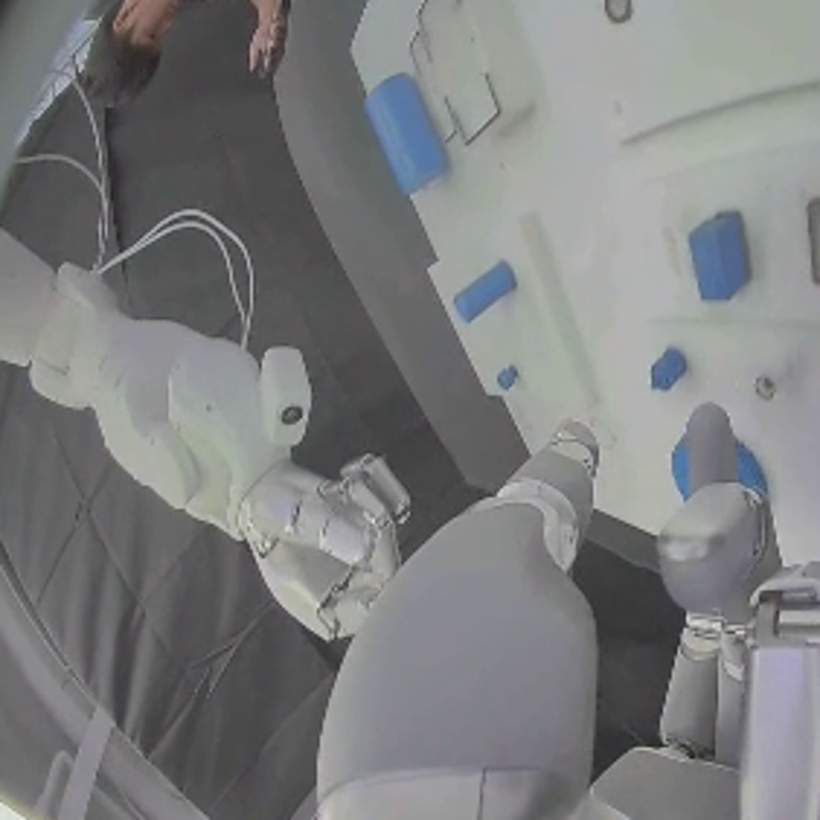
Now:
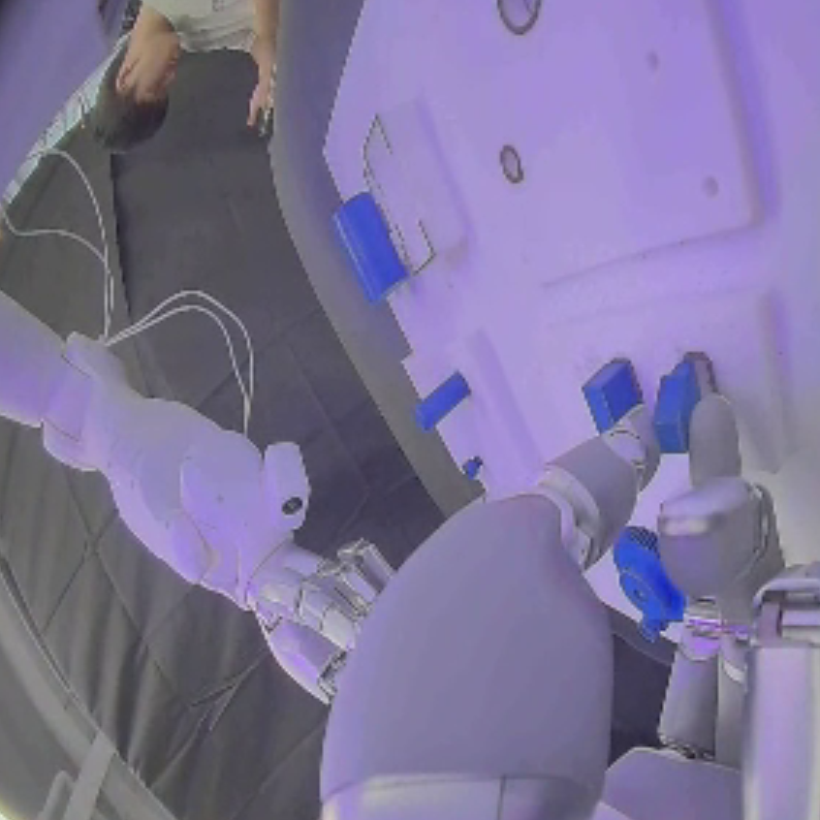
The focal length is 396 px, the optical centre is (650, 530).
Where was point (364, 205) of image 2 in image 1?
[403, 85]
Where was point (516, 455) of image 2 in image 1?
[562, 355]
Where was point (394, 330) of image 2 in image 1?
[418, 234]
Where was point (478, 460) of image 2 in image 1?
[513, 370]
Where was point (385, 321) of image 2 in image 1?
[408, 226]
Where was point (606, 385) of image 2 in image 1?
[718, 231]
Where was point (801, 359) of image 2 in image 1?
out of view
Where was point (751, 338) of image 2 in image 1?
out of view
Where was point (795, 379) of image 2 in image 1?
out of view
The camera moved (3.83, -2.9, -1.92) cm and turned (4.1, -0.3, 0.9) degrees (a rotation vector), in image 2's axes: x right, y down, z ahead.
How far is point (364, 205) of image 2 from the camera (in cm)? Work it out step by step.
In image 1: (403, 85)
Lens distortion: too large to triangulate
Estimated depth: about 19.3 cm
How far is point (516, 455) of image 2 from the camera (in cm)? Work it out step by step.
In image 1: (562, 355)
Lens distortion: too large to triangulate
Estimated depth: about 25.9 cm
